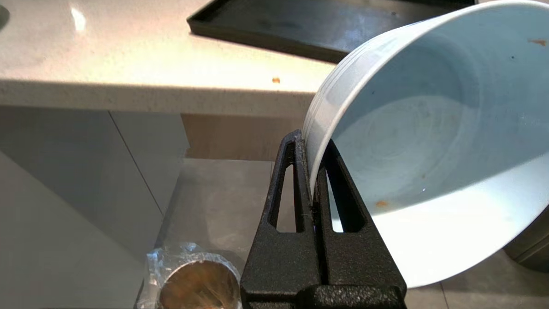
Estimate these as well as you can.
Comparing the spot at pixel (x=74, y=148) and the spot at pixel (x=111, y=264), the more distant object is the spot at pixel (x=111, y=264).
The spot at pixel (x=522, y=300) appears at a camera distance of 93.2 centimetres.
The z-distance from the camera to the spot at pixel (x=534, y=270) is 100.0 centimetres.
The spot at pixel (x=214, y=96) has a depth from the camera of 32.6 centimetres.
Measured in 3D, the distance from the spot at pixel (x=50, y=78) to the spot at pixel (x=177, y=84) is 14.3 centimetres.
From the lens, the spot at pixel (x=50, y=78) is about 32.8 centimetres away.
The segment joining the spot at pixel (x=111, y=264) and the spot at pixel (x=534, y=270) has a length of 133.3 centimetres.
